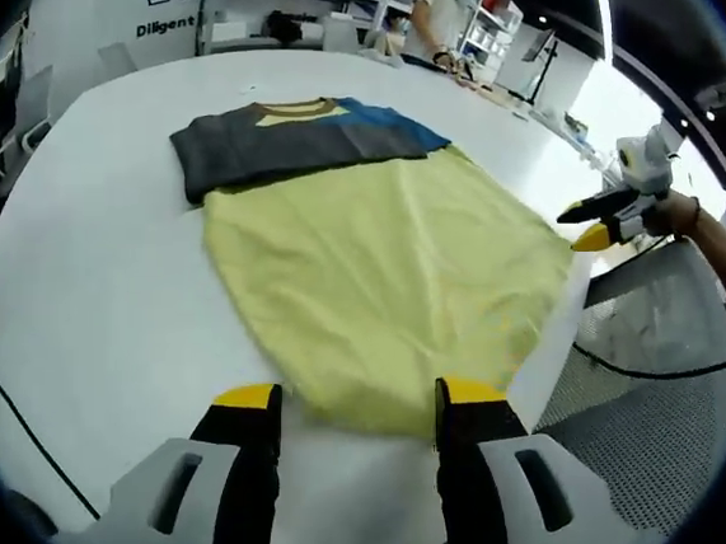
Range to the garment located at 379,256?
1) 0.336 metres
2) 0.193 metres
2)
What distance is the surface at 321,251 from the camera at?
1) 0.082 metres
2) 0.182 metres
3) 0.122 metres
2)
In terms of depth, which comes first from the camera: the surface at 445,229 or the yellow collar located at 296,112?
1) the yellow collar located at 296,112
2) the surface at 445,229
2)
Which is nearer to the camera, would you say: the surface at 412,257 or the surface at 397,383?
1) the surface at 397,383
2) the surface at 412,257
1)
